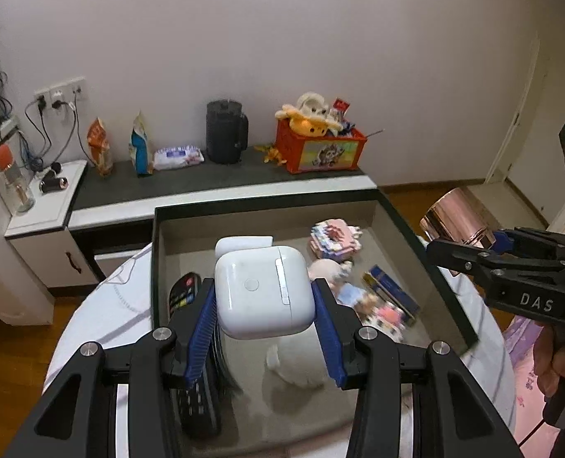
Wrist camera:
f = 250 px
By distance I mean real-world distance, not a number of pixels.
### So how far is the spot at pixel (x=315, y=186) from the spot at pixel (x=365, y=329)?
Roughly 0.883 m in a straight line.

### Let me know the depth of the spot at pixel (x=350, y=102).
It's about 1.082 m away.

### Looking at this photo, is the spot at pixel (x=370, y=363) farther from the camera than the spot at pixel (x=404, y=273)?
Nope.

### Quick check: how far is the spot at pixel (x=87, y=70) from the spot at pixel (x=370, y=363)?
That's roughly 1.061 m.

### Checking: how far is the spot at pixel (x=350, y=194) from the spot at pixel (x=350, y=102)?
About 0.983 m, straight-line.

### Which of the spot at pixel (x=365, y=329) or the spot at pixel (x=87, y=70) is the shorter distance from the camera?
Looks like the spot at pixel (x=365, y=329).

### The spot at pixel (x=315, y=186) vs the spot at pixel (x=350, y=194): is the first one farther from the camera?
Yep.

